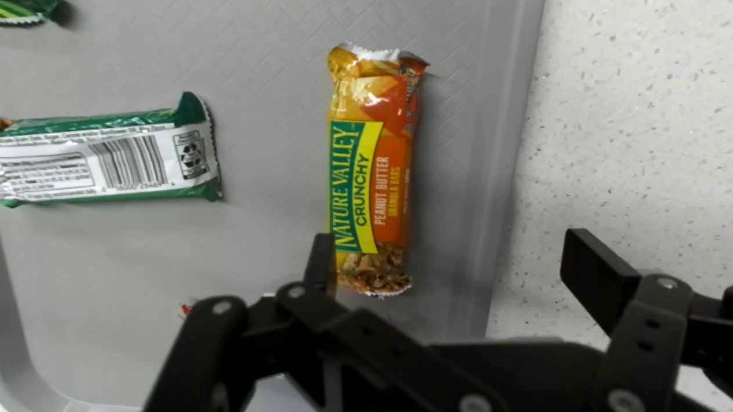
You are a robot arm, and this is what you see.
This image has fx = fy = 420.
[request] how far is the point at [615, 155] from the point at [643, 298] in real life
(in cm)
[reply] 13.8 cm
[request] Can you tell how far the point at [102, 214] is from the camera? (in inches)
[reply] 9.5 in
